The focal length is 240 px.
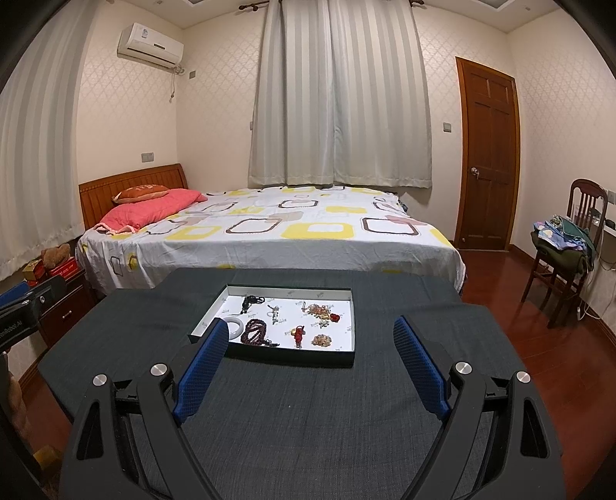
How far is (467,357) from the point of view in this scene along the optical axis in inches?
14.08

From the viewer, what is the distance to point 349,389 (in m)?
0.337

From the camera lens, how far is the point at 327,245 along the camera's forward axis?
76.6 cm

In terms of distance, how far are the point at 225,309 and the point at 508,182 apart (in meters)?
2.777

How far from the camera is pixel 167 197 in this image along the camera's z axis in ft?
4.887

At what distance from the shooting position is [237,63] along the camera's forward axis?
1.682 meters

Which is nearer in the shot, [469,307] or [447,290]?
[469,307]

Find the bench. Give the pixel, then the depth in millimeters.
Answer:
[308, 415], 295 millimeters

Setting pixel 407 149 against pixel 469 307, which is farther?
pixel 407 149

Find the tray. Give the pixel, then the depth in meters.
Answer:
(347,360), 0.380 meters

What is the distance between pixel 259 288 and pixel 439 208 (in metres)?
2.076

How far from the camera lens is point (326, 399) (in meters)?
0.321

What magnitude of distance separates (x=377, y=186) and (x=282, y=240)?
1.494 m

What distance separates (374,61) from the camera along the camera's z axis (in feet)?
4.906

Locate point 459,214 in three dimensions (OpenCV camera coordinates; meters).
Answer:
(1.490, -0.438, 2.008)

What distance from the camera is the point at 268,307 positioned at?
1.821 ft

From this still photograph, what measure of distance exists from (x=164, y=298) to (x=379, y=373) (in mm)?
591

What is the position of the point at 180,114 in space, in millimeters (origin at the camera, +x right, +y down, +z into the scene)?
(-1423, -1563, 1925)

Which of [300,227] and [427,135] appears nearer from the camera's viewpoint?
[300,227]
